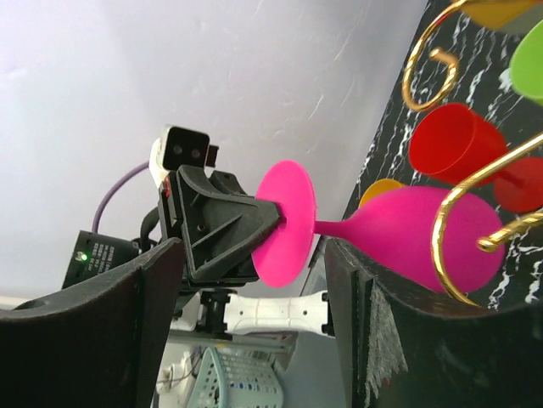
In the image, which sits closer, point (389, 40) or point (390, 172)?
point (390, 172)

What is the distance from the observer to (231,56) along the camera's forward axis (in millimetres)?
631

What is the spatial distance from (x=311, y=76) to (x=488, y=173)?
615 mm

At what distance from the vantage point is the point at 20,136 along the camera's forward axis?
0.57m

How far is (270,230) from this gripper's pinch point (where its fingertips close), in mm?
55

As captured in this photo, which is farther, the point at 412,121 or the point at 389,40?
the point at 389,40

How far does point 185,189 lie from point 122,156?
1.388 feet

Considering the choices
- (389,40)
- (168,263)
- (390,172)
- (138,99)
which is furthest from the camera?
(389,40)

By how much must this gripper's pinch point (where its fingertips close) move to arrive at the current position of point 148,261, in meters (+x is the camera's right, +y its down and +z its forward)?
(-0.033, 0.001, -0.040)

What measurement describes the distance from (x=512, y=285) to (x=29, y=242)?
0.78 meters

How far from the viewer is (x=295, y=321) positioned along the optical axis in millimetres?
511

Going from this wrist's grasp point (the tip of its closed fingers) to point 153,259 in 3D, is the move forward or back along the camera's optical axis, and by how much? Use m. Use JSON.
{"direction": "back", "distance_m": 0.037}

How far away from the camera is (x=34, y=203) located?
0.60 metres

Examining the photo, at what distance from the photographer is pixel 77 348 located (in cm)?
6.7

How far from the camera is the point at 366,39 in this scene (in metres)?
0.70

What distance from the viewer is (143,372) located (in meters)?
0.10

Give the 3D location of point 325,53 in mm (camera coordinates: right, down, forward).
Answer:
(110, -317, 685)

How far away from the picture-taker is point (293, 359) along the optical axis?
80.2 cm

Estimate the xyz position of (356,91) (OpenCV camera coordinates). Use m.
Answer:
(0.186, -0.254, 0.731)

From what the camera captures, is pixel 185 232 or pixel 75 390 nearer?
pixel 75 390

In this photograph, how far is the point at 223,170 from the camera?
691 mm

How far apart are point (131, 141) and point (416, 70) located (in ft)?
1.90

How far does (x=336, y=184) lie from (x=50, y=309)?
29.34 inches

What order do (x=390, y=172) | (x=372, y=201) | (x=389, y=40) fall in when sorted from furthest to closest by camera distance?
(x=389, y=40) → (x=390, y=172) → (x=372, y=201)

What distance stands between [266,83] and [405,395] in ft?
2.17

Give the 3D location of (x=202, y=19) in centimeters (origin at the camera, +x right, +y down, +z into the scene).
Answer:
(-12.6, -33.9, 59.7)

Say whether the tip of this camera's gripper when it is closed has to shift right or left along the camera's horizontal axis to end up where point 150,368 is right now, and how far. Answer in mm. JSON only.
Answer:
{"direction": "left", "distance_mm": 31}
